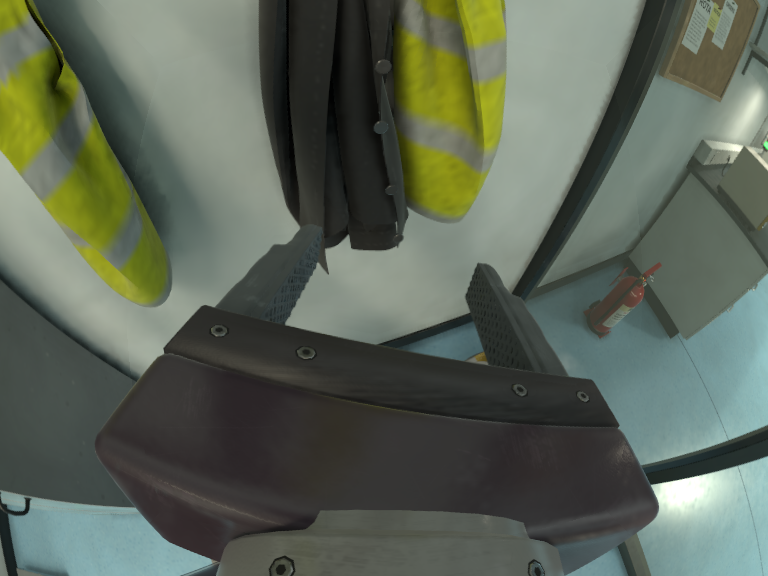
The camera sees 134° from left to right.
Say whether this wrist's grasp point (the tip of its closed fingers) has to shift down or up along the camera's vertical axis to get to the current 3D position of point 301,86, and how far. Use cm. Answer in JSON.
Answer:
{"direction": "up", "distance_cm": 21.4}

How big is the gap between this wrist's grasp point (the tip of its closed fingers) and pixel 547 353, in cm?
10.0

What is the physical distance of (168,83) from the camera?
0.344 meters

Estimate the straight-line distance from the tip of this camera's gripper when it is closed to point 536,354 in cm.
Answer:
9.9

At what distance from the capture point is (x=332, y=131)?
0.390 meters

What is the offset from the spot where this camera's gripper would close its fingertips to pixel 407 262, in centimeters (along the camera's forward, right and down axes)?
(77.0, 6.1, -6.0)

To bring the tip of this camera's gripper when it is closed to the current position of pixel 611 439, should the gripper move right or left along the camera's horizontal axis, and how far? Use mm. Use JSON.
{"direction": "right", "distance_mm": 46}

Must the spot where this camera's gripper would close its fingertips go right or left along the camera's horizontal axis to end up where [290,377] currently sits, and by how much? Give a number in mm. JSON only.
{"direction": "left", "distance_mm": 26}

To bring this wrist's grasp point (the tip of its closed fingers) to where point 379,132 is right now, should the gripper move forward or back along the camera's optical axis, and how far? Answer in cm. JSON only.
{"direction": "forward", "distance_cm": 18.9}

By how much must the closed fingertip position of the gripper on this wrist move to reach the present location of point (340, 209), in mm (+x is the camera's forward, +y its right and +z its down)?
(271, -69, -98)

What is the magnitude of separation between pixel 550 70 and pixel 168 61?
71.8 cm

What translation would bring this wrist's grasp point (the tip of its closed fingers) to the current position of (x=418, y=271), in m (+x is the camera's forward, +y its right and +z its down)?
(0.832, 0.100, -0.037)

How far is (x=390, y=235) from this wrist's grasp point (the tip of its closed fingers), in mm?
441

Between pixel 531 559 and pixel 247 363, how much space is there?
60 mm

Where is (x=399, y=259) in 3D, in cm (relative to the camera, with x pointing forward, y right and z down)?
(92.8, 4.4, -8.1)

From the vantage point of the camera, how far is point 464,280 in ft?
3.878

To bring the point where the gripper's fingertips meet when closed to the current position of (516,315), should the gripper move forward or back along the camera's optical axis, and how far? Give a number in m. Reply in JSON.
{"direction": "back", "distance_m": 0.055}

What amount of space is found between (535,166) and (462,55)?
1.641ft

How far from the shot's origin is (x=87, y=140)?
0.265m

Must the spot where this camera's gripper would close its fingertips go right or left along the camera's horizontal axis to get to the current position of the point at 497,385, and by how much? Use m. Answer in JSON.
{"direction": "right", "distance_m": 0.019}
